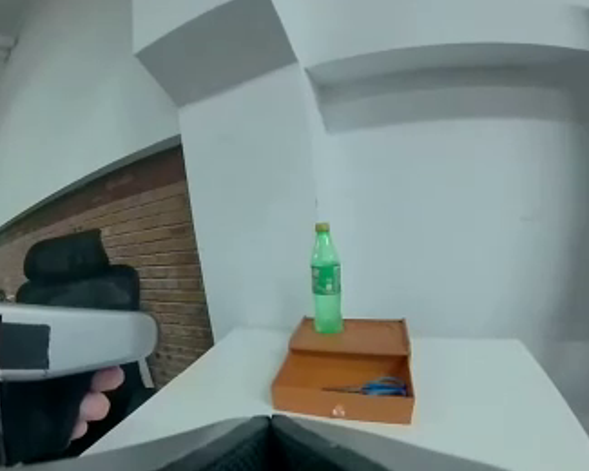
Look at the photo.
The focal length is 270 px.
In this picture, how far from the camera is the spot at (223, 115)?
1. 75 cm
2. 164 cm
1. 75 cm
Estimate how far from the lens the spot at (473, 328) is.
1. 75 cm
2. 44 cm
1. 75 cm
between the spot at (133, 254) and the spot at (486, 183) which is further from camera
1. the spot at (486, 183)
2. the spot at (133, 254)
2. the spot at (133, 254)
